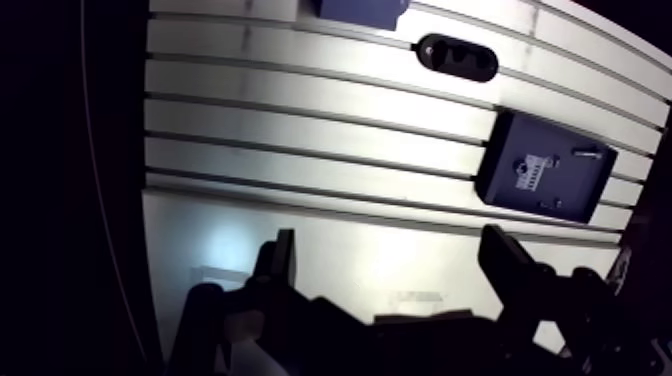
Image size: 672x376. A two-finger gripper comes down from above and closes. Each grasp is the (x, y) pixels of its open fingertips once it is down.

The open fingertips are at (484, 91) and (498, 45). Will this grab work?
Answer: No

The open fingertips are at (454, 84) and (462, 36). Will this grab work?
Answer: Yes

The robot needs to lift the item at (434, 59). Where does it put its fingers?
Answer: [[455, 85], [464, 36]]

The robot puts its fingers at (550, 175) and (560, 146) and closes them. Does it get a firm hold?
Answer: Yes

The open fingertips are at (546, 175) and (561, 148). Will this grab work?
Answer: Yes

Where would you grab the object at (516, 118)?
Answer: [[544, 175], [555, 146]]

